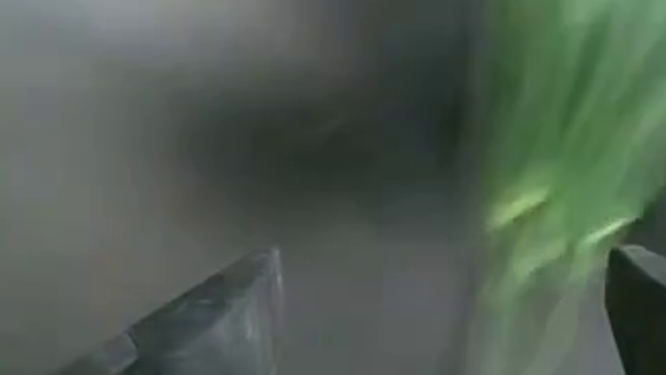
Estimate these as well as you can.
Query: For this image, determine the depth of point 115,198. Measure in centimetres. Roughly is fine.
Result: Depth: 15 centimetres.
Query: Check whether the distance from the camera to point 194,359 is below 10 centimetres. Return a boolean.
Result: true
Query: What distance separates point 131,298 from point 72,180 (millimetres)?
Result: Estimated: 30 millimetres.
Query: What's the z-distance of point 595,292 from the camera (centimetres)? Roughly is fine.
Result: It's about 15 centimetres away.
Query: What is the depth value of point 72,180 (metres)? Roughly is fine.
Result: Looks like 0.15 metres.
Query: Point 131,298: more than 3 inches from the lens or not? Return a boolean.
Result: true
